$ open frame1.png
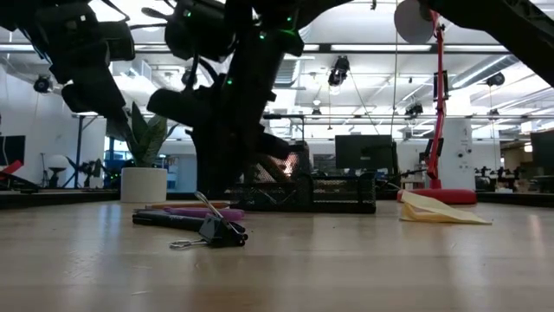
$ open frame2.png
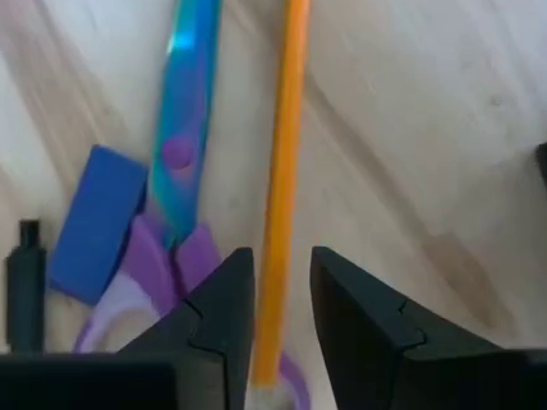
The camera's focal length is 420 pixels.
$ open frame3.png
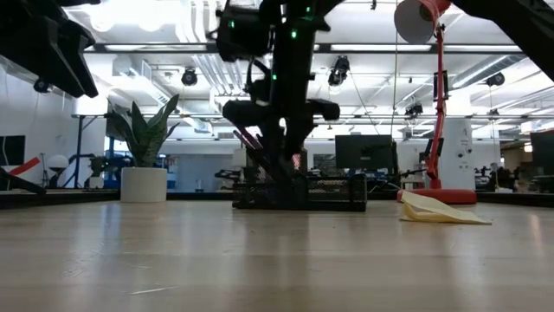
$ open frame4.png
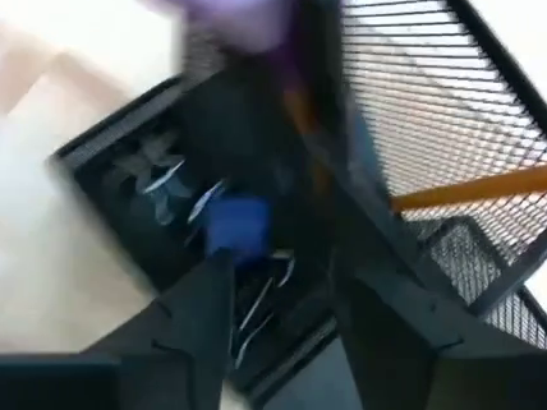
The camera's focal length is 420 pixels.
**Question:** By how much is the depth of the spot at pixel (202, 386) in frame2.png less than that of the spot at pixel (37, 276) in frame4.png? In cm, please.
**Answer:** 12.0 centimeters.

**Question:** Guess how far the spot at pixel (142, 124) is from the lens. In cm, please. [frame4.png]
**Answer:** 15.6 centimeters.

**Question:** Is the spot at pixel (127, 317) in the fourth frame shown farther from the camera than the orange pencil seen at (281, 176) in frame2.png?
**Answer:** Yes.

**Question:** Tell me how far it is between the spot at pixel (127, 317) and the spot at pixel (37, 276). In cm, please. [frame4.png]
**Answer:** 4.0 centimeters.

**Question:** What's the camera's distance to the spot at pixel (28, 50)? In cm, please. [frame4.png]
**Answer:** 17.1 centimeters.

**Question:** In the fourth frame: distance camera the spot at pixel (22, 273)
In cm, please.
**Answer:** 16.3 centimeters.

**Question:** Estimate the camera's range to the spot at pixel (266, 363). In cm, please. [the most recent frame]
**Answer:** 16.1 centimeters.

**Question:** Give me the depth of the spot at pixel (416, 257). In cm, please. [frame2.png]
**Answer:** 12.9 centimeters.

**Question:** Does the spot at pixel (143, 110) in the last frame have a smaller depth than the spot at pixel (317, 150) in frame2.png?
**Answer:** No.

